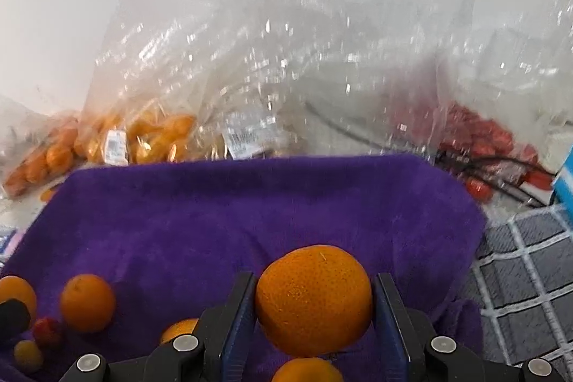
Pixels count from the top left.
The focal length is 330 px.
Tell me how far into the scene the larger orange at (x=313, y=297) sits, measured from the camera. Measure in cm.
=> 9.8 cm
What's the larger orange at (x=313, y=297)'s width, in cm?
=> 3.8 cm
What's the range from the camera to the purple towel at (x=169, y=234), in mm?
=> 241 mm
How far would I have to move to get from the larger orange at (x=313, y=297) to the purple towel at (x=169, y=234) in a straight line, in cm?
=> 18.2 cm
